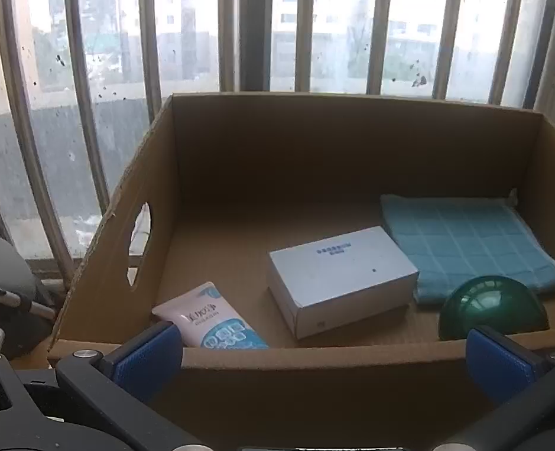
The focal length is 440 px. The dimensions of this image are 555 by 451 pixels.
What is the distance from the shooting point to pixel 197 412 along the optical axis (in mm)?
176

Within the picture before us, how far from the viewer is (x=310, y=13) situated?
1.945ft

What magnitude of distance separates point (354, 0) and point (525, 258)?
458 mm

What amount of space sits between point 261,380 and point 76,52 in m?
0.610

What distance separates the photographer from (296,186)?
0.421 m

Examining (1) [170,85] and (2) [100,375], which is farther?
(1) [170,85]

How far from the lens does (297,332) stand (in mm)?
295

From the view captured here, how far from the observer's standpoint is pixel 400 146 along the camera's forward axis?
397 mm

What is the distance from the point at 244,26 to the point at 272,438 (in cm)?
61.0

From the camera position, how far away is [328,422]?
0.598 ft

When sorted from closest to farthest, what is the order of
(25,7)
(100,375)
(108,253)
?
1. (100,375)
2. (108,253)
3. (25,7)

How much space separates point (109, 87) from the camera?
643 millimetres

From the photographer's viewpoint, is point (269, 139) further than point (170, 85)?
No

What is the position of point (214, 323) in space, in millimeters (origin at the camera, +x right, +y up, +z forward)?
(-42, -65, 290)

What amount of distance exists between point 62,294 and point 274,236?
2.116 feet

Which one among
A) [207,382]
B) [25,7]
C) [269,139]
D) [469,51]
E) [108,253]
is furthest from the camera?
[469,51]

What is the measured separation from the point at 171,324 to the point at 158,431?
0.069 m

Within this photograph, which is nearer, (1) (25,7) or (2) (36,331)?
(1) (25,7)

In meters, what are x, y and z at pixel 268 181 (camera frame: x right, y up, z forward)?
(-0.009, 0.042, 0.418)

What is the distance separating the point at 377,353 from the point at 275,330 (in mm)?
152

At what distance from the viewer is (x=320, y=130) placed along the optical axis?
0.390 m

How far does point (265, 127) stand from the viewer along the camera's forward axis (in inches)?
15.25

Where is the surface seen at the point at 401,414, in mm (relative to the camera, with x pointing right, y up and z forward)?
(54, -86, 182)
